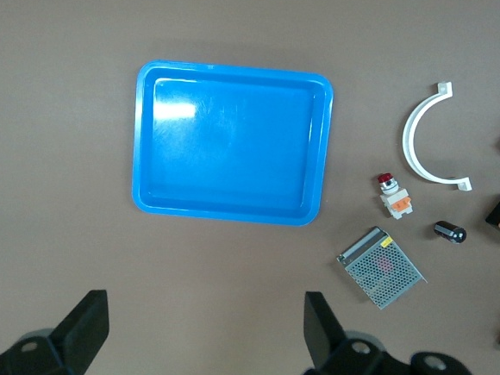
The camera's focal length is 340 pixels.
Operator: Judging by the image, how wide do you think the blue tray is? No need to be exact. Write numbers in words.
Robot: thirty-three centimetres
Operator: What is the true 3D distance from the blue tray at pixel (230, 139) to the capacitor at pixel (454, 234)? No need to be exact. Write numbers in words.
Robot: forty-two centimetres
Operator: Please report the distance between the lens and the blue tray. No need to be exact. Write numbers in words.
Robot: sixty centimetres
